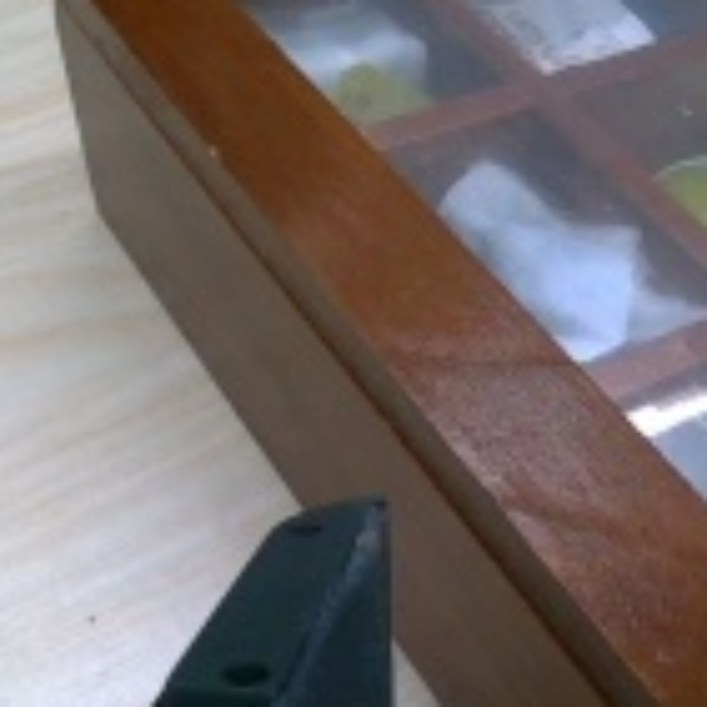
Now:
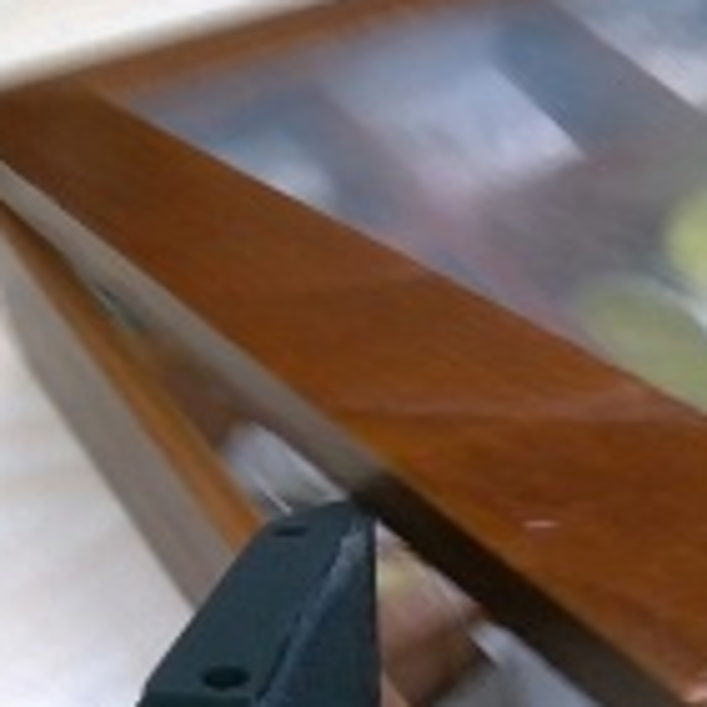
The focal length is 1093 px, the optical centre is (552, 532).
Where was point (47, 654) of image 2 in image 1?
[126, 485]
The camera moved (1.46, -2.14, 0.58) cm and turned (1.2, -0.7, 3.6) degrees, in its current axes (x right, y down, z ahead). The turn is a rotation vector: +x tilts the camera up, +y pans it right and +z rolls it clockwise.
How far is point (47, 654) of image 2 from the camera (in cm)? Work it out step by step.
Match in image 1: (126, 485)
Lens distortion: small
With the camera's turn undone = (126, 485) rotated by (-1.2, 0.7, -3.6) degrees = (140, 534)
Disparity in y = 534 − 654 = -120 px
Pixels from centre = 534 − 532 = 2 px
Depth = (focal length × move down − pixels from centre × move ahead) ÷ disparity = (1093 × (-2.14) − 2 × 0.58) ÷ (-120) = (-2339.02 − 1.16) ÷ (-120) = -2340.18 ÷ (-120) = 19.5 cm
